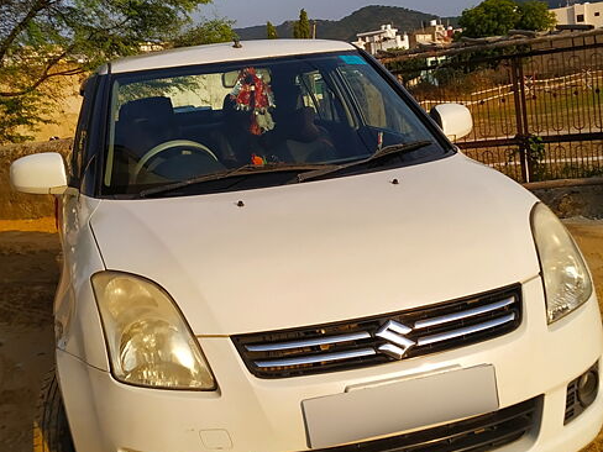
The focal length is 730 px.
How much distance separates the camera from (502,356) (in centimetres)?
206

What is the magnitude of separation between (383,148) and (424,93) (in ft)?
18.8

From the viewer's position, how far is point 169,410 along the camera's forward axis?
1.97 metres

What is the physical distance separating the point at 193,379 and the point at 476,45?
6.70 metres

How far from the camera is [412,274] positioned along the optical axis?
2.11m

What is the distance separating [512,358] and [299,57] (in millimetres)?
2013

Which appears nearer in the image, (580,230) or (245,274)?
(245,274)

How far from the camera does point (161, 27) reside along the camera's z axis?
11947mm

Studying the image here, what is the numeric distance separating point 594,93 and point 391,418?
6408 mm

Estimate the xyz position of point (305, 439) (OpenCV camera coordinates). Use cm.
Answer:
(1, 56, 194)

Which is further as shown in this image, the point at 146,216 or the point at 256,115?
the point at 256,115

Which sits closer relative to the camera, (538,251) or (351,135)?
(538,251)

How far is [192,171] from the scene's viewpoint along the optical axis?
2.93 metres

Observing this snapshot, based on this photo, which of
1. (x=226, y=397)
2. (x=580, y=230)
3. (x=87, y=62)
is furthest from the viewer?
(x=87, y=62)

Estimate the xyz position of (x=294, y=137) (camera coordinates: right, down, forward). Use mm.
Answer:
(-30, -384, 3170)

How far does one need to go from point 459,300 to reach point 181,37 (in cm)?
1093

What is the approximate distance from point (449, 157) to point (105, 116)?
1483 millimetres

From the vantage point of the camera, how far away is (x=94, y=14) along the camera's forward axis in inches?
457

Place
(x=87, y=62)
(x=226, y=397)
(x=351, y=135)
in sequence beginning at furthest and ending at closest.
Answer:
1. (x=87, y=62)
2. (x=351, y=135)
3. (x=226, y=397)

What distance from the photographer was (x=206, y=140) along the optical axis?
3.16 meters

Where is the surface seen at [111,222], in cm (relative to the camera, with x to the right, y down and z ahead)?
(-65, -1, 250)

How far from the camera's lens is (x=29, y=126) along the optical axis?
39.4 ft

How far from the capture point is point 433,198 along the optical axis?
2531 mm
